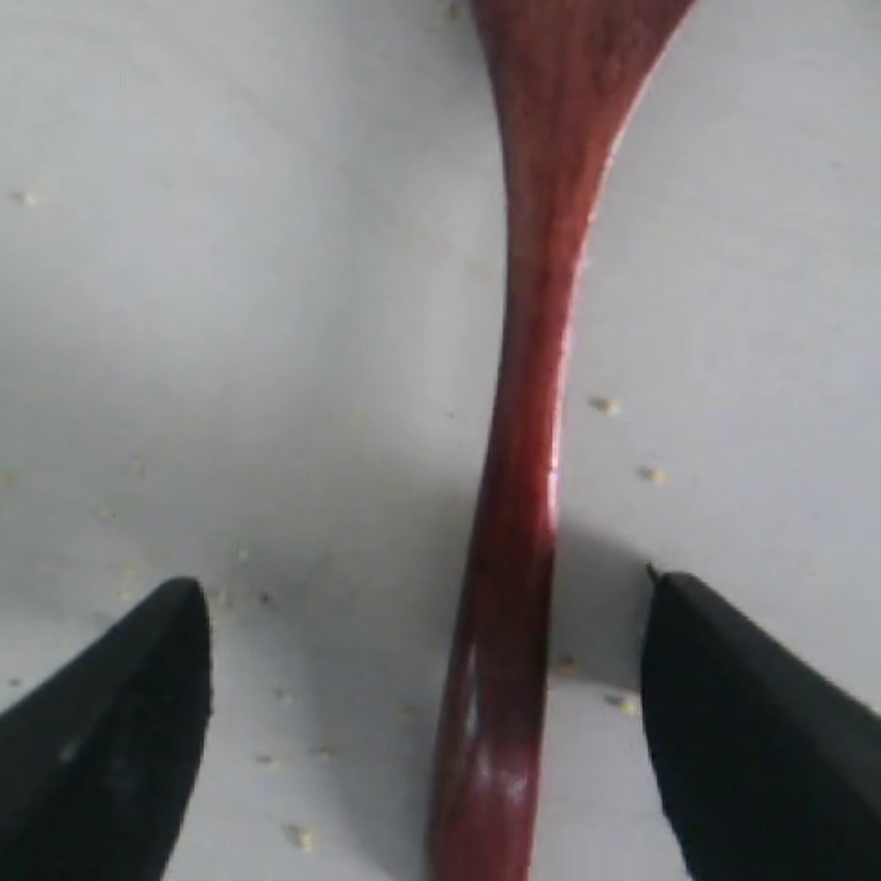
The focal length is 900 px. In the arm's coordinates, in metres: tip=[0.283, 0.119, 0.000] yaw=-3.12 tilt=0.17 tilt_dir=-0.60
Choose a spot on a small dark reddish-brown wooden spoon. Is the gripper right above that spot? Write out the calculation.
Small dark reddish-brown wooden spoon: pixel (571, 63)
Spot straight below the gripper: (439, 609)
Error right in the picture ≈ 0.015 m
Error up in the picture ≈ 0.073 m
Picture right, in the arm's axes = (cos(yaw), sin(yaw)) = (cos(-3.12), sin(-3.12)) = (-1.000, -0.022)
Picture up, in the arm's axes = (-sin(yaw), cos(yaw)) = (0.022, -1.000)
Move = error right · picture right + error up · picture up = 0.015 · (-1.000, -0.022) + 0.073 · (0.022, -1.000) = (-0.013, -0.073) m
Target = tip + move = (0.283, 0.119) + (-0.013, -0.073) = (0.270, 0.046) m
Length of the move = √((-0.013)² + (-0.073)²) = 0.074 m
Lined up (within 0.02 m)? 0.074 ≥ 0.02, so no
